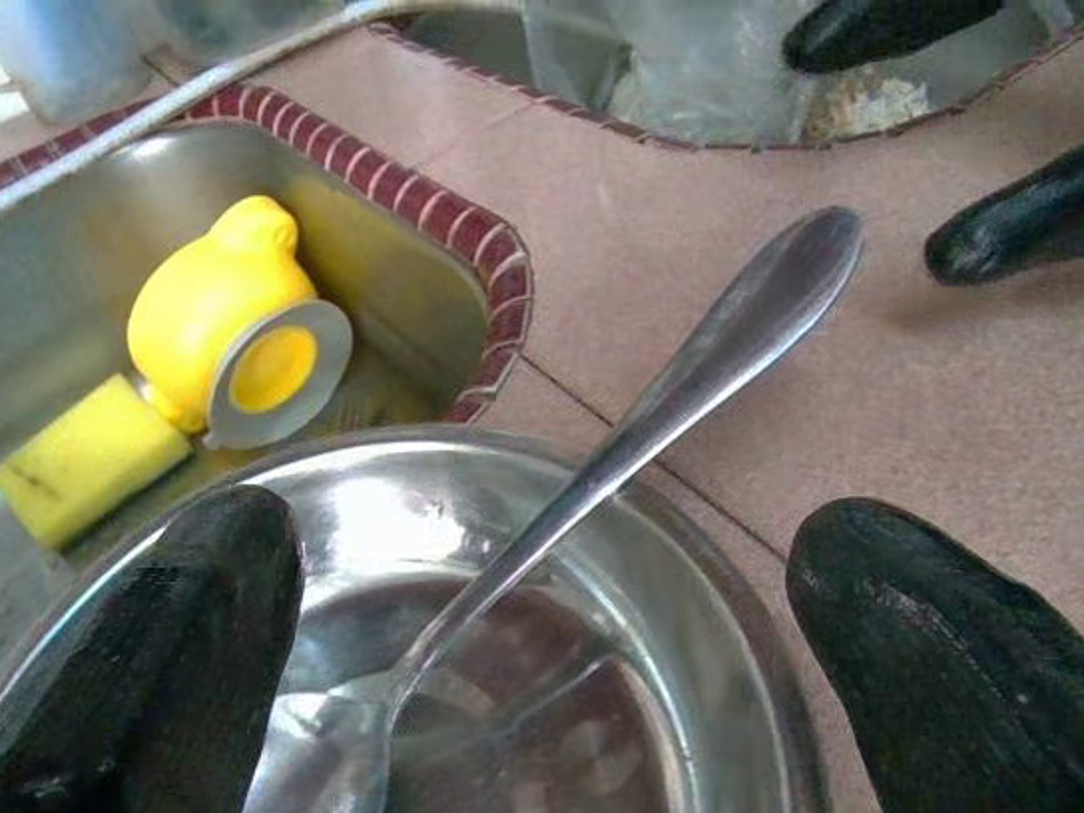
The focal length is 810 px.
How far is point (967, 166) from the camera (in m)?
0.239
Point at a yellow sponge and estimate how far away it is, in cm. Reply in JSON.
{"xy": [112, 443], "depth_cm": 42.8}
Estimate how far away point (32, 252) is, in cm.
40.3
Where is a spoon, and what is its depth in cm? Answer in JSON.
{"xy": [319, 786], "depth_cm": 15.0}
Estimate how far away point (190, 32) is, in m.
0.388
